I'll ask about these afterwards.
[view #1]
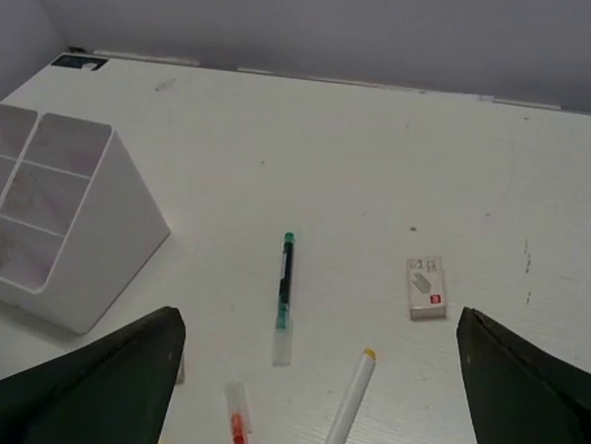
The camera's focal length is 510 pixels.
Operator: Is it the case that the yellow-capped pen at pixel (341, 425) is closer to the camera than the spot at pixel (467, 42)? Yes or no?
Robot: Yes.
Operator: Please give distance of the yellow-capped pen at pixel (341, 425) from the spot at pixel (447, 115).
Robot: 0.388 m.
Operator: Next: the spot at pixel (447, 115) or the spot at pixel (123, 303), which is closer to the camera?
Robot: The spot at pixel (123, 303).
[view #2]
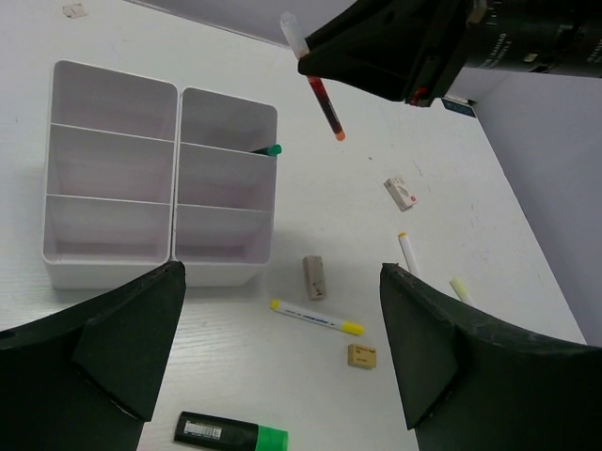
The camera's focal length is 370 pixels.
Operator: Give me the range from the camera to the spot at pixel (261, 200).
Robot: 0.388 m.
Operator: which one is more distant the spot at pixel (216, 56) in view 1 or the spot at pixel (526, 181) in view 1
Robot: The spot at pixel (216, 56) in view 1.
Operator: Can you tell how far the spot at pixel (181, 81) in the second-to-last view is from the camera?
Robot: 0.787 m.
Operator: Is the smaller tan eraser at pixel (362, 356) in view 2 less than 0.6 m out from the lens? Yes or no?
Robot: Yes.
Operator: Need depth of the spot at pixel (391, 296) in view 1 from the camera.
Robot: 0.444 m.
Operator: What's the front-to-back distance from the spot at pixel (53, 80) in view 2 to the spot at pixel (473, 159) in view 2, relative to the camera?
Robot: 0.489 m.
